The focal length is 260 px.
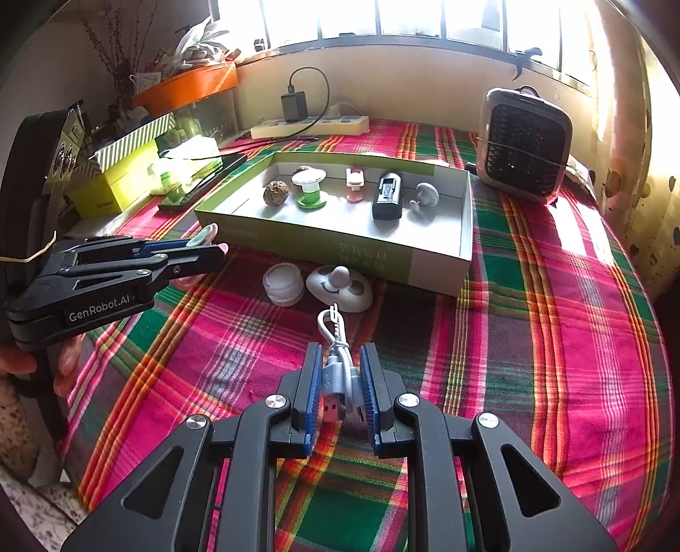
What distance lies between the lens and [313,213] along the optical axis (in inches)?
10.00

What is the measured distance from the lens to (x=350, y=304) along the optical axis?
15.8cm

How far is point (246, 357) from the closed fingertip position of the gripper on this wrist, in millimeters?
67

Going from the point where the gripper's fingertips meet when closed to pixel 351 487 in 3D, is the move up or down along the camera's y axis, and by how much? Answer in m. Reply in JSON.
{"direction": "down", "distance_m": 0.064}

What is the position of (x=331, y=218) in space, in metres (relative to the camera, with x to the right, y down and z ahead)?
(-0.007, -0.064, 0.247)

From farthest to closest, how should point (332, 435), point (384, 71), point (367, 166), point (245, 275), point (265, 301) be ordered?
point (384, 71)
point (367, 166)
point (245, 275)
point (265, 301)
point (332, 435)

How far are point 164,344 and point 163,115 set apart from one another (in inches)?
22.43

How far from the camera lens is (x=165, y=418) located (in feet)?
0.41

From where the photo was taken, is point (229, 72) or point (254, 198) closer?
point (254, 198)

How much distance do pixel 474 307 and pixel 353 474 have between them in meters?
0.13

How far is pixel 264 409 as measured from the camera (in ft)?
0.24

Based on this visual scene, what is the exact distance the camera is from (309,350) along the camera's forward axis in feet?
0.37

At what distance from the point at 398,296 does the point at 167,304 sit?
0.19m

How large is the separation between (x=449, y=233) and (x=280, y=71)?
0.60 meters

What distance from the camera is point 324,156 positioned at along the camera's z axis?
0.28 metres

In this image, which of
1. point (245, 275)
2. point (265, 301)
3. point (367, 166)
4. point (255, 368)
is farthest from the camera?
point (367, 166)

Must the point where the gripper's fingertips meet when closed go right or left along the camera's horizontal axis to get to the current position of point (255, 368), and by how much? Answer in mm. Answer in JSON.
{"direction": "left", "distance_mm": 53}

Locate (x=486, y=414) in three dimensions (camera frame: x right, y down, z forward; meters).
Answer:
(0.048, 0.042, 0.067)

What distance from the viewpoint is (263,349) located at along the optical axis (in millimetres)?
160

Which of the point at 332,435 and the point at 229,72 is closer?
the point at 332,435

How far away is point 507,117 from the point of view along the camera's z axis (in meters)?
0.20

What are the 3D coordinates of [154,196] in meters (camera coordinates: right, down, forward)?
(-0.340, -0.163, 0.375)

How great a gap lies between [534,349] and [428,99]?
0.55 metres

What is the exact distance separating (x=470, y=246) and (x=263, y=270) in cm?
15.8

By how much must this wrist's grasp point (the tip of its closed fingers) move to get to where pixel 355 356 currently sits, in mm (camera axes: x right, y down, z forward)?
(9, 6, 24)

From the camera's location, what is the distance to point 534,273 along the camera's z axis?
0.18m
